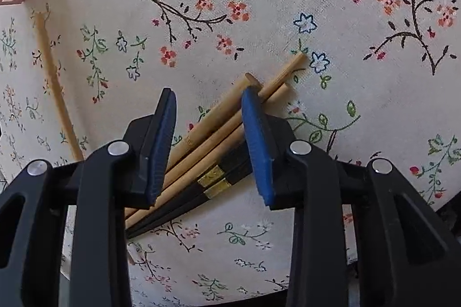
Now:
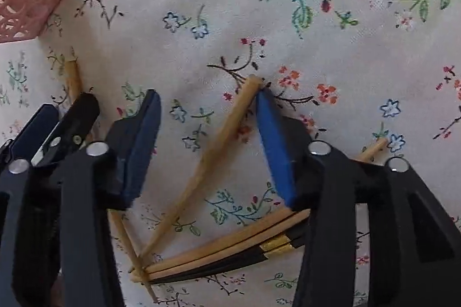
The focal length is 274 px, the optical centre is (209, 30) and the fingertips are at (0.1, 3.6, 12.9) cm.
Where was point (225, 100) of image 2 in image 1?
[154, 26]
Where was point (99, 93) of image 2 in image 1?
[64, 39]
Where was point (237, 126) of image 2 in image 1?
[165, 50]
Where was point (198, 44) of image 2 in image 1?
out of view
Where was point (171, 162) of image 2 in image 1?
[119, 94]
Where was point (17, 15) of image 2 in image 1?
out of view
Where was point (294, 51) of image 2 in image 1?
out of view
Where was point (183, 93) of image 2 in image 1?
[123, 25]
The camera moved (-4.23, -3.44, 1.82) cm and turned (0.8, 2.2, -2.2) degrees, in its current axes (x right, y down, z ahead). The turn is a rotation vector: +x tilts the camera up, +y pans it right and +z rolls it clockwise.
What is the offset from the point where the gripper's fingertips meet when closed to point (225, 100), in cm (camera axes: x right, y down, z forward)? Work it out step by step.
Match in image 1: (154, 26)
Lens distortion: small
Corrected for the turn = (154, 26) rotated by (-0.8, -2.2, 2.2) degrees = (143, 27)
Parallax in x = 143 - 225 = -82 px
Pixels from centre = 143 - 209 = -66 px
Depth = (focal length * move right - pixels from centre * move ahead) / parallax = (274 * (-4.23) - (-66) * 1.82) / (-82) = (-1159.02 - (-120.12)) / (-82) = -1038.9 / (-82) = 12.7 cm
Right of the camera = (x - centre x) * depth / focal length = (225 - 209) * 12.7 / 274 = 0.7 cm
Down from the camera = (y - centre y) * depth / focal length = (100 - 30) * 12.7 / 274 = 3.2 cm
From the fingertips = (right, down, depth) - fingertips = (0.7, 3.2, 12.7) - (0.1, 3.6, 12.9) = (0.6, -0.4, -0.2) cm
Between the fingers? yes
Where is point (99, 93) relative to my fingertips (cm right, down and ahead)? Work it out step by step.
Match in image 1: (64, 39)
Lens distortion: too large to triangulate
Depth ~ 15.7 cm
Right of the camera ~ -6.8 cm
Down from the camera ~ 3.9 cm
From the fingertips = (right, down, depth) - fingertips = (-6.8, 3.9, 15.7) - (0.1, 3.6, 12.9) = (-6.9, 0.3, 2.8) cm
Between the fingers? no
